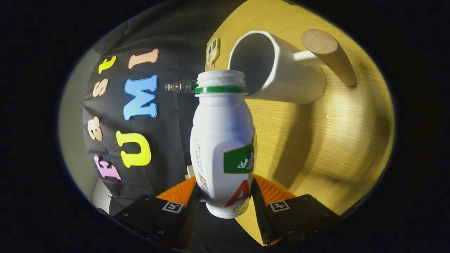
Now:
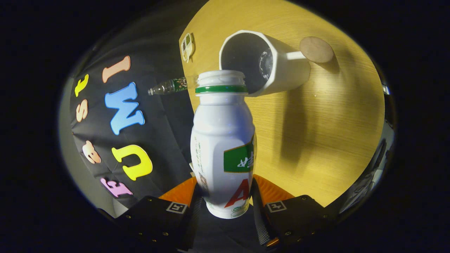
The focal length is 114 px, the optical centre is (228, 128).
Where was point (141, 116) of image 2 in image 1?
[154, 109]
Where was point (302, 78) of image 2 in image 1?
[315, 90]
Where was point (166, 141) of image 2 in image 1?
[171, 139]
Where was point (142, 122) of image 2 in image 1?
[153, 115]
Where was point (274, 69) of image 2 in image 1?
[275, 66]
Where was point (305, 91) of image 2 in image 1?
[317, 109]
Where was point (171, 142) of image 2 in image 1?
[176, 141]
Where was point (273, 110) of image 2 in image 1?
[279, 126]
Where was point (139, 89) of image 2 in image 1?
[159, 83]
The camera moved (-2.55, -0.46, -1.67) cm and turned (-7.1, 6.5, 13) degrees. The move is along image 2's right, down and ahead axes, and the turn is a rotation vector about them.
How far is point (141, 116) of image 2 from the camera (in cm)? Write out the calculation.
Same point in image 1: (154, 109)
Lens distortion: too large to triangulate
Depth ≈ 59.6 cm
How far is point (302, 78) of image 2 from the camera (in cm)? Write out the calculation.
Same point in image 1: (315, 90)
Lens distortion: too large to triangulate
Depth ≈ 11.6 cm
